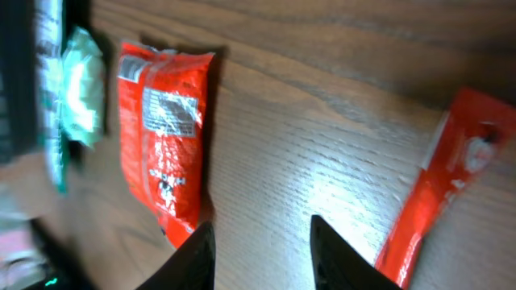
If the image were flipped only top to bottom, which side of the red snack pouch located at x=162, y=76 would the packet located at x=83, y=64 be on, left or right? left
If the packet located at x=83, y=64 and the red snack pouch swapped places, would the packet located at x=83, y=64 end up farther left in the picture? no
